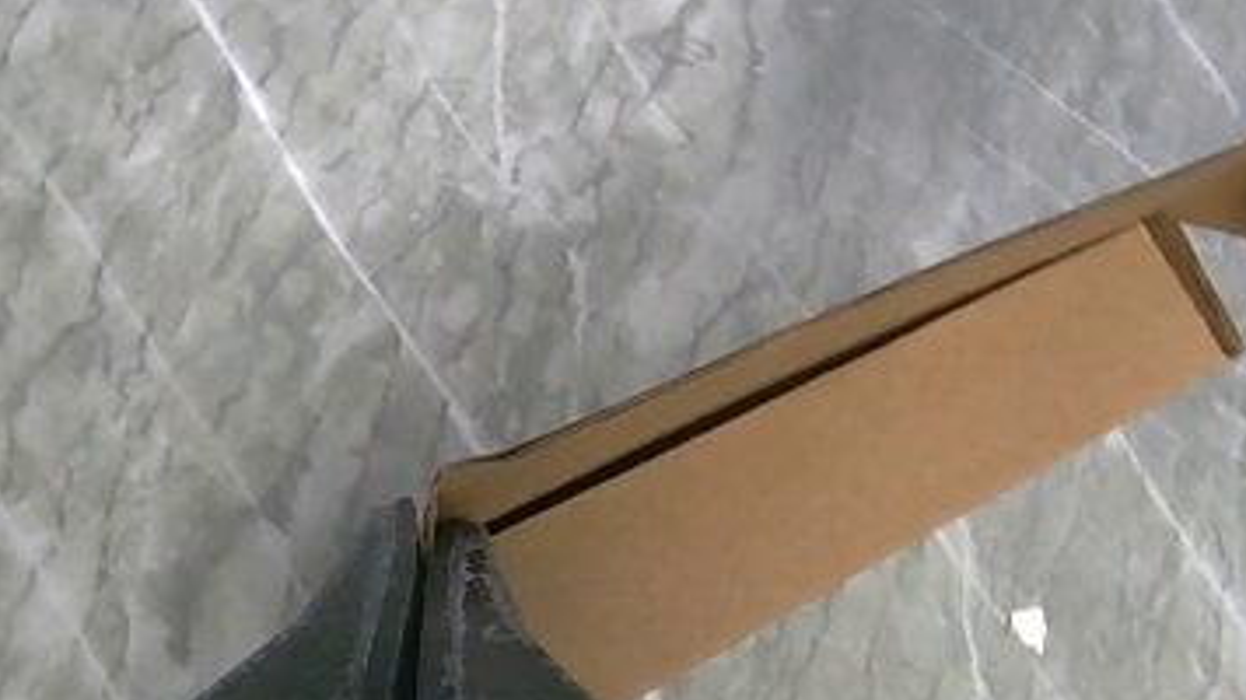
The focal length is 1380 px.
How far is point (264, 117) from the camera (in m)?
0.252
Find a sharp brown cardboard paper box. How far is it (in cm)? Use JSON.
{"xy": [677, 519], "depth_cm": 16.6}
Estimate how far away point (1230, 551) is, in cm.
29.9
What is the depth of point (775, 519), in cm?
17.1
